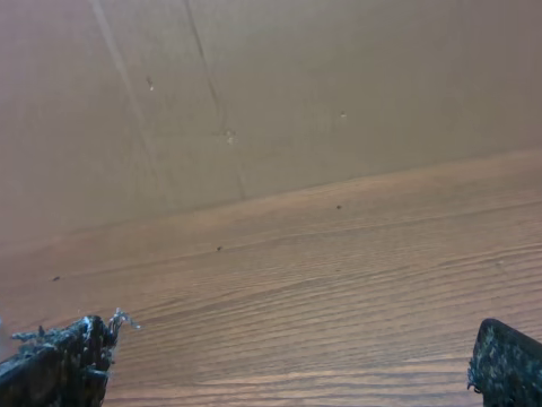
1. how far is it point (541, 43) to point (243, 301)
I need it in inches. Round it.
~21 in
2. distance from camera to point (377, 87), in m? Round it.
Close to 0.55 m.
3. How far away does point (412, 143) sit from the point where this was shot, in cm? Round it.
58 cm or so.
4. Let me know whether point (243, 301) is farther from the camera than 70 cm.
no
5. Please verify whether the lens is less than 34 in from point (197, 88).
yes
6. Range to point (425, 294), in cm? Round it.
It's roughly 34 cm from the lens.
